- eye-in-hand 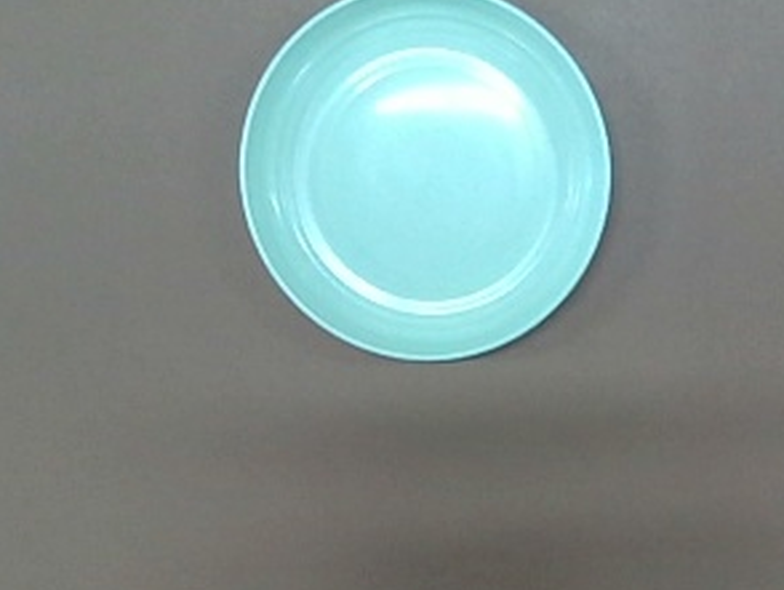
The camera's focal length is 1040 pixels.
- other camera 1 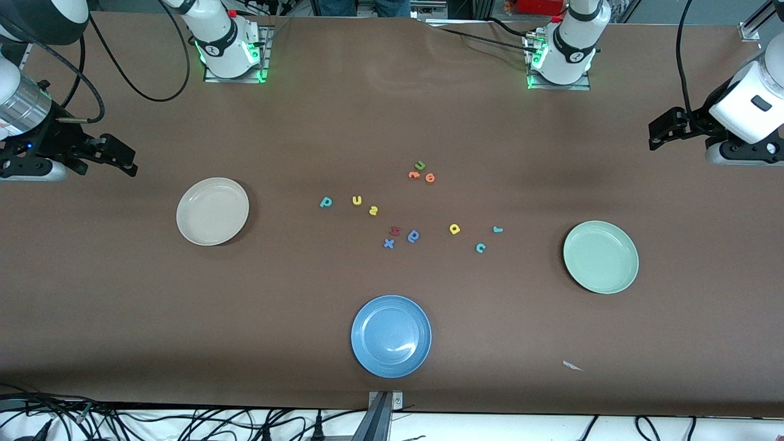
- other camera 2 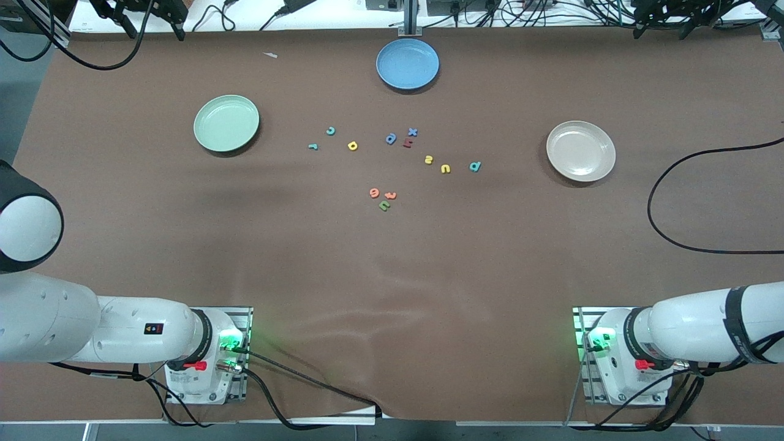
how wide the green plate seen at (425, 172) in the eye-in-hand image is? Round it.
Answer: 20 cm
